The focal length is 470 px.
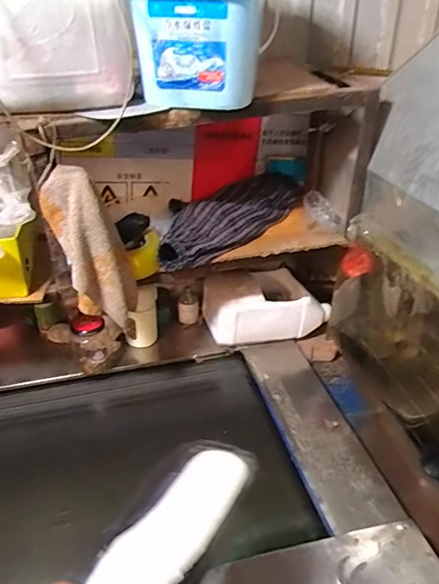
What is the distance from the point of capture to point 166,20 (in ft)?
2.15

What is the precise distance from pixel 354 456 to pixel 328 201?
1.808 feet

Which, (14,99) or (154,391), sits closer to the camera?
(14,99)

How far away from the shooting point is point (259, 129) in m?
1.05

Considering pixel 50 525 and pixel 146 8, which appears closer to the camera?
pixel 146 8

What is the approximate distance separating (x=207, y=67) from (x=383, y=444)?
0.79 meters

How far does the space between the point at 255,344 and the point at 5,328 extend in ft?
1.89

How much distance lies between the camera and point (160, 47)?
0.68 metres

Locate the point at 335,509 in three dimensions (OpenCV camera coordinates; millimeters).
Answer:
(189, 354, 760)

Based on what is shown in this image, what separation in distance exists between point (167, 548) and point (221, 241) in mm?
595

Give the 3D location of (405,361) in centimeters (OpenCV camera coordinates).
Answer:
(37.8, 14.1, 94.9)

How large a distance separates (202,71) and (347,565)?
0.75 m

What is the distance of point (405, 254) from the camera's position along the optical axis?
2.791 ft

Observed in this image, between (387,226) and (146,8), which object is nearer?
(146,8)

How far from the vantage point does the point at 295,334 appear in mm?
1123

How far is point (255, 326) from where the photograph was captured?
1075 millimetres

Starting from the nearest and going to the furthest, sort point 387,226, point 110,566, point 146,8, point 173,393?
point 110,566 < point 146,8 < point 387,226 < point 173,393

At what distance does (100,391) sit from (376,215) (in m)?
0.68

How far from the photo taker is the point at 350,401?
107.0cm

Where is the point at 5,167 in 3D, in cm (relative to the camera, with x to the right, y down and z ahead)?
(-35.2, -20.5, 76.8)

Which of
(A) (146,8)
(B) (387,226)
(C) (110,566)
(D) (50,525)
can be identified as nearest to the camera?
(C) (110,566)

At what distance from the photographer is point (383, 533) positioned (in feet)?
2.34

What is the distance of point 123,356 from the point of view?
110.2 cm
